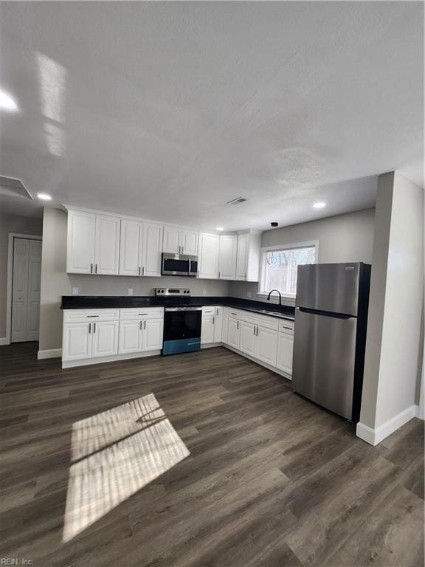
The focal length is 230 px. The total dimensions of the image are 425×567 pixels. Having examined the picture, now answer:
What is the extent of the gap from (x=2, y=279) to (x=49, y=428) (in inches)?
148

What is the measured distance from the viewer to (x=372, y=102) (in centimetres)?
130

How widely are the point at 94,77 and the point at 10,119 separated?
0.84 metres

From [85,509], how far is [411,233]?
3520 millimetres

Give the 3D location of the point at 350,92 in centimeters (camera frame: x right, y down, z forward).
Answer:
(73, -101, 125)

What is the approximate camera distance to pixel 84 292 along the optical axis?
14.0ft

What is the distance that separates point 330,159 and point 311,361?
2.27 m

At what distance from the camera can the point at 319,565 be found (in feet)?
4.14

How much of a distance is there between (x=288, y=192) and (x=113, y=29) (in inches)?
85.3

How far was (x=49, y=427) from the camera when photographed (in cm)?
227

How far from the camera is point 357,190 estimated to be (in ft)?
8.50

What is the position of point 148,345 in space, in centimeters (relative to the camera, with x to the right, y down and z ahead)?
(-115, 112, 423)

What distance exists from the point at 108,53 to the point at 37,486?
8.69ft

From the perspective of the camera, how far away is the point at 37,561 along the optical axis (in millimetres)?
1209

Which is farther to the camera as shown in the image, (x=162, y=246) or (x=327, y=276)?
(x=162, y=246)

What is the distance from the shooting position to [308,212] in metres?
3.49

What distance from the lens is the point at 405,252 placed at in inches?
90.8

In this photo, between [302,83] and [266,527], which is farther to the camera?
[266,527]

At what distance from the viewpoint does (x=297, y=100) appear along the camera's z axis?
132 cm

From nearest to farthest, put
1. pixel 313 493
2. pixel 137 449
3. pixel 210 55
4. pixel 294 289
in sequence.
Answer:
pixel 210 55 → pixel 313 493 → pixel 137 449 → pixel 294 289

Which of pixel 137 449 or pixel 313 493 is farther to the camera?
pixel 137 449

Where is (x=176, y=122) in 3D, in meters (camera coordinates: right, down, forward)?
(-0.24, -1.07, 1.57)

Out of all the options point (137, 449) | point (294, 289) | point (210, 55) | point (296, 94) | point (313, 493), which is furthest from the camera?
point (294, 289)
